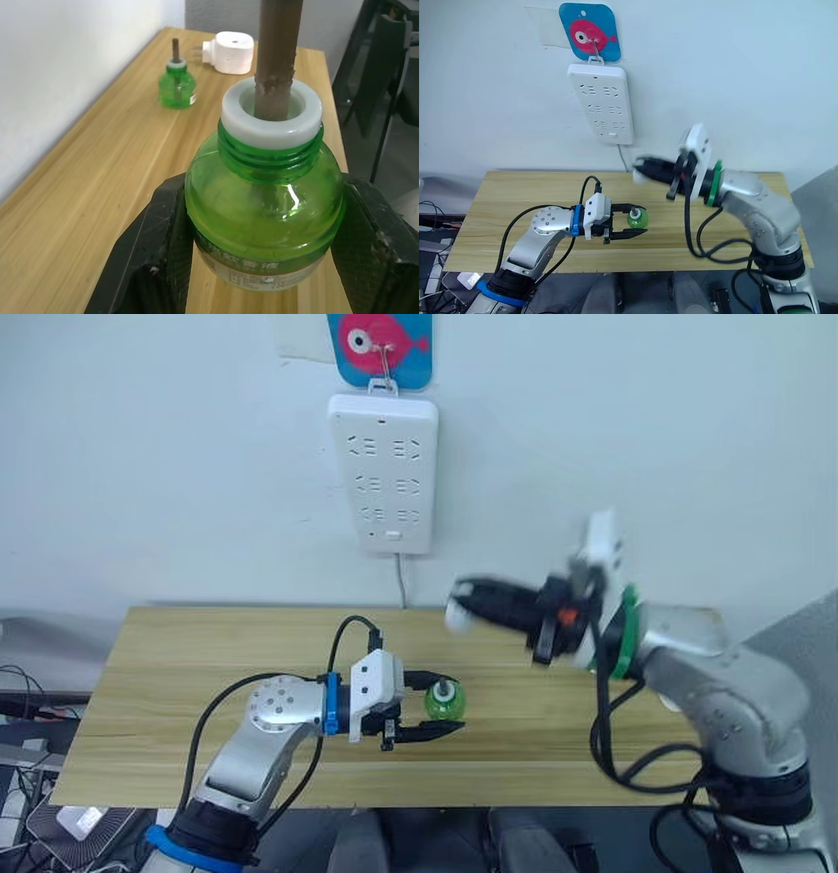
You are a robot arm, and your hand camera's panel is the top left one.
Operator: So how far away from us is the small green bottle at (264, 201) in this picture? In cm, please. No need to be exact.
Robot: 7 cm
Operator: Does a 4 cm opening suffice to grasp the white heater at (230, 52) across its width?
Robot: No
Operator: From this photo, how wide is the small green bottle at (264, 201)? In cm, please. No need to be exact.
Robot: 4 cm
